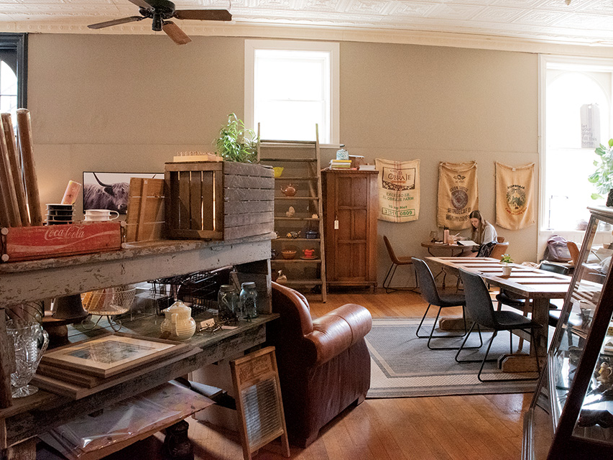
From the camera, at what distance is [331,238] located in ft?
23.8

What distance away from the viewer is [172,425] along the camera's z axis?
2.39 m

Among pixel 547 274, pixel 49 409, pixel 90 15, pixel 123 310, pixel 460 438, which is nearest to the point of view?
pixel 49 409

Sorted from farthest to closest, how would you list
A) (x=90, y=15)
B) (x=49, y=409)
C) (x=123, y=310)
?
(x=90, y=15)
(x=123, y=310)
(x=49, y=409)

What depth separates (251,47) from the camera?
7626 mm

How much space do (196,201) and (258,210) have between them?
373 millimetres

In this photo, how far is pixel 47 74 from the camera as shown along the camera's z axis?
749cm

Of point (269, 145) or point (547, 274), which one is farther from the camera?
point (269, 145)

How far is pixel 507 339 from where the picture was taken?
491 cm

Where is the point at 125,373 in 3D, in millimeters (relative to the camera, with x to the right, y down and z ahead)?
(-678, 537, 1820)

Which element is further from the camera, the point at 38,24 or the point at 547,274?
the point at 38,24

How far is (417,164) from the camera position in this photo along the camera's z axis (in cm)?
792

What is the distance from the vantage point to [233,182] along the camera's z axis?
86.9 inches

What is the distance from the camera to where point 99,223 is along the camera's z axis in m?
1.74

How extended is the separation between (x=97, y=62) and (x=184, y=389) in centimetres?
661

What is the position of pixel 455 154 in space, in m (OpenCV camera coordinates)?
(2.50, -1.27, 8.03)

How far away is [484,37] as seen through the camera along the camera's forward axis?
798cm

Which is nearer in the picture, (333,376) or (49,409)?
(49,409)

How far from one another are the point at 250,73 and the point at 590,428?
6.99m

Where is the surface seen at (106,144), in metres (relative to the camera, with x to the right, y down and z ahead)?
(-3.09, -1.32, 7.52)

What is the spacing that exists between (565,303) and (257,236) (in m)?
1.57

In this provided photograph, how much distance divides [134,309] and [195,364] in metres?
0.61

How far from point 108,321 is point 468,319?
397 cm
